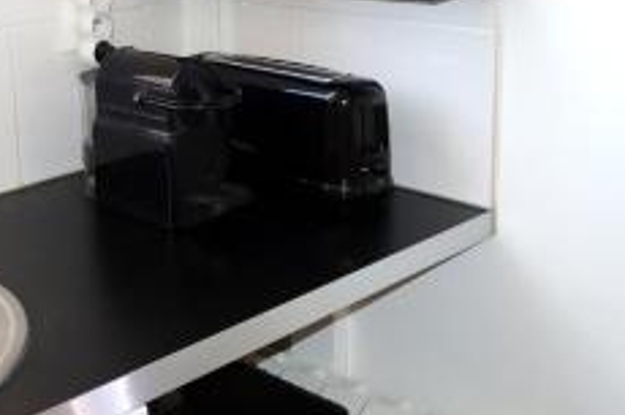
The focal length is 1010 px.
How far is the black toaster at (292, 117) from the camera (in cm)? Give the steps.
Edges: (197, 58), (386, 93)
True span ≈ 29.7 cm
Apparent span = √((386 - 197)² + (93 - 58)²) = 192 px
Distance from the camera = focal length · true span / apparent span = 1010 · 29.7 / 192 = 156.2 cm
